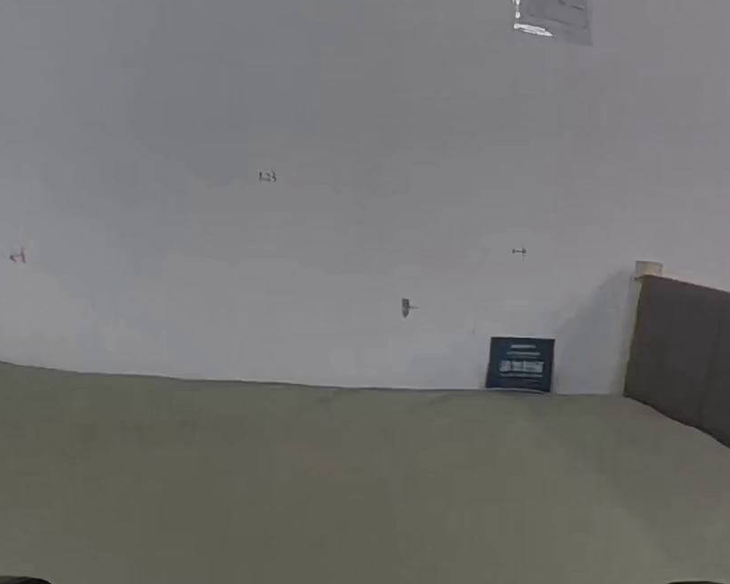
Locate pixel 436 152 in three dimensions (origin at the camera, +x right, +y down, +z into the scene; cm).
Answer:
(16.5, -32.5, 115.8)

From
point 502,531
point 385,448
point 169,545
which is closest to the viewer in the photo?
point 169,545

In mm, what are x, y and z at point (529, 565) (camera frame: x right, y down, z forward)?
(188, 306, 502)

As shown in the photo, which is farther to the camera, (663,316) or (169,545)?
(663,316)

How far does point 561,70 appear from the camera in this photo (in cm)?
116.0

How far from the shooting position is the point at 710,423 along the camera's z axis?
821 mm

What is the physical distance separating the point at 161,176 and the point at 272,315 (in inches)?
16.34

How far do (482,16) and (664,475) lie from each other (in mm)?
1077

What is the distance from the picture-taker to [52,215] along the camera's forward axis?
1.084 metres

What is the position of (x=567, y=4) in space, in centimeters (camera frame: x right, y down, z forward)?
(52.1, -75.7, 114.0)

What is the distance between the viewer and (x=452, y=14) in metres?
1.118

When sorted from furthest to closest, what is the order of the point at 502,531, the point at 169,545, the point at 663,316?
the point at 663,316 > the point at 502,531 > the point at 169,545

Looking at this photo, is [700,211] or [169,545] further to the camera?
[700,211]

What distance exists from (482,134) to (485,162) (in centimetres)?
7.0

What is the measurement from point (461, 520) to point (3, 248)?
1.214 meters

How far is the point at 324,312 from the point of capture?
1.177 meters

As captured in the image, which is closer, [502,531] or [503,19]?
[502,531]

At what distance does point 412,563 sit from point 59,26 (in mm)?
1369

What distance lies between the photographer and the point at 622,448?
80.1cm

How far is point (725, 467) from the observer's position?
0.675 metres

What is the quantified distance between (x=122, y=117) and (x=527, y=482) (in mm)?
1132

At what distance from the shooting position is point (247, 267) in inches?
45.16

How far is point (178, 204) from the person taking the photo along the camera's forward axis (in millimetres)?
1113
